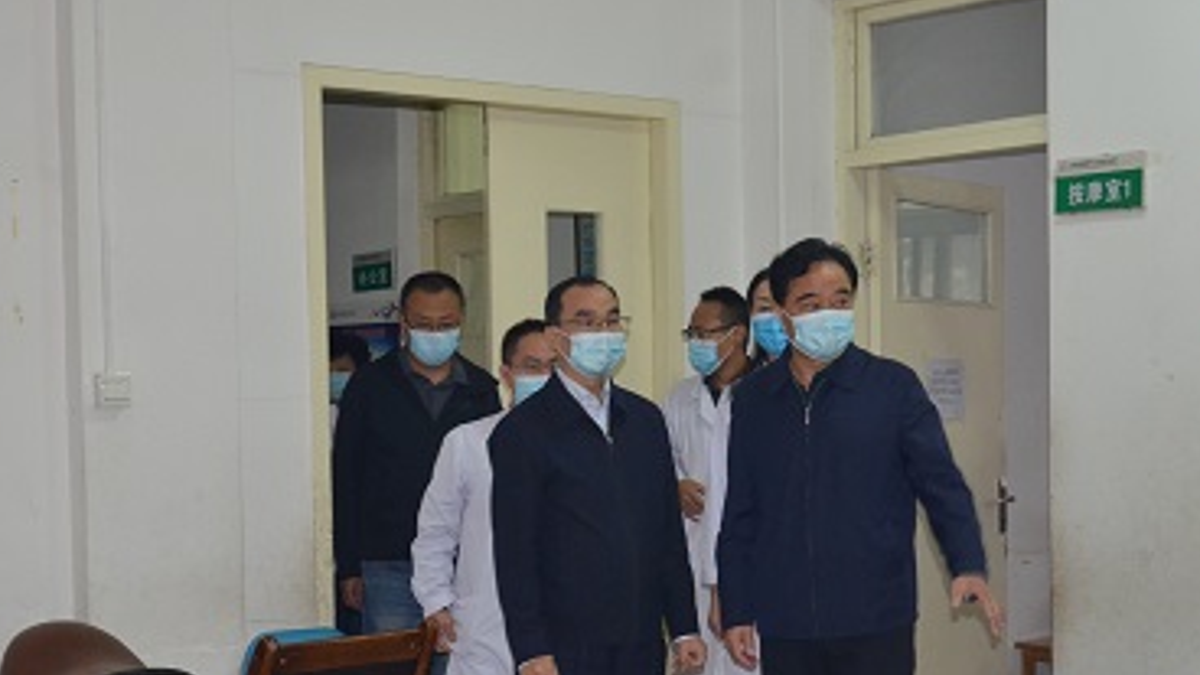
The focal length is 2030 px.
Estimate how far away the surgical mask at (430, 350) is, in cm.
575.0
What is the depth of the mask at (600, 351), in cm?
485.0
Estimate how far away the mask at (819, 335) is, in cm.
480.0
